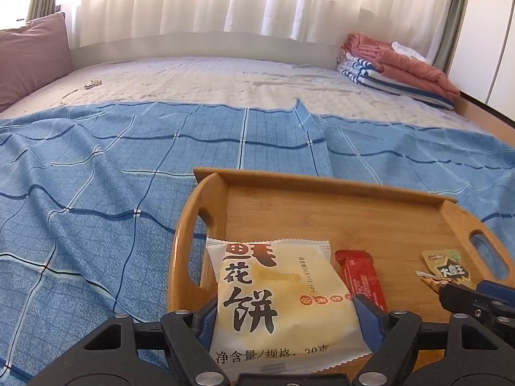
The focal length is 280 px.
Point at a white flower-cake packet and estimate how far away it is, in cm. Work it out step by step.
Pixel: (287, 315)
Edges: (217, 309), (353, 305)
Size in the image = √((353 - 217)² + (309 - 305)²) = 136 px
Actual size ≈ 6.8 cm
Distance from the camera = focal length · actual size / size in the image = 280 · 6.8 / 136 = 14.0 cm
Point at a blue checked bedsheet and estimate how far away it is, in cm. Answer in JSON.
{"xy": [94, 184], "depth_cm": 27.7}
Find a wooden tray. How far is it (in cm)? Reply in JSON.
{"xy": [394, 224], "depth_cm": 31.9}
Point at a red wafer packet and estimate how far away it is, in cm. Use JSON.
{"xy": [359, 276], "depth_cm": 22.4}
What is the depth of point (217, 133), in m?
0.420
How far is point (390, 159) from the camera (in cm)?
46.1
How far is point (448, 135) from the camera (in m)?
0.708
